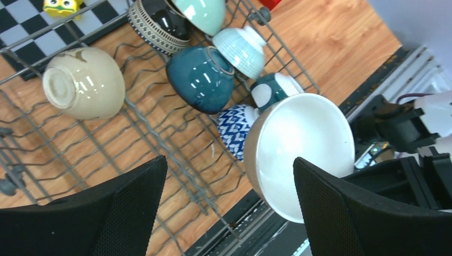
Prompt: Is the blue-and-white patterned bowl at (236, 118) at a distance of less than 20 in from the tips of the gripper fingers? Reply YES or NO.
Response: YES.

